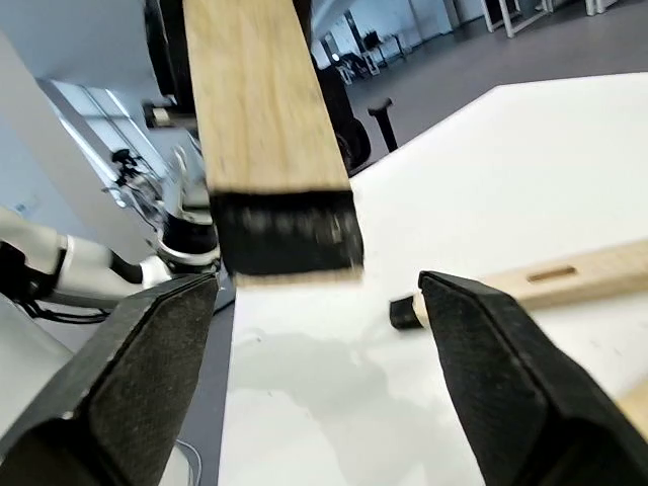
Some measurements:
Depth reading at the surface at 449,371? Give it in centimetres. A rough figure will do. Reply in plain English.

The distance between the lens and the surface at 449,371 is 8 centimeters.

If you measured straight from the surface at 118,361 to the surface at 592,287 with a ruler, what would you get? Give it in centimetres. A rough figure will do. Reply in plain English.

The real-world distance between the surface at 118,361 and the surface at 592,287 is approximately 27 centimeters.

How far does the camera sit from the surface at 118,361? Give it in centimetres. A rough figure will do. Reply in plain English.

The distance between the lens and the surface at 118,361 is 6 centimeters.

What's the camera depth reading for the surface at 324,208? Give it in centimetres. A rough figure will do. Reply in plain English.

The distance from the camera to the surface at 324,208 is 12 centimeters.

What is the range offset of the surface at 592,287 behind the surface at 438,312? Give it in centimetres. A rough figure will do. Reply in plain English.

Relative to the surface at 438,312, the surface at 592,287 is further back by 12 centimeters.

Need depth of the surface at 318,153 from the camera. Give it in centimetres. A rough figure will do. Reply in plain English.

The distance between the lens and the surface at 318,153 is 12 centimeters.

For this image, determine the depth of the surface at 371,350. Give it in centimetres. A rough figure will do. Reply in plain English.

Along the camera's viewing axis, the surface at 371,350 is 30 centimeters out.

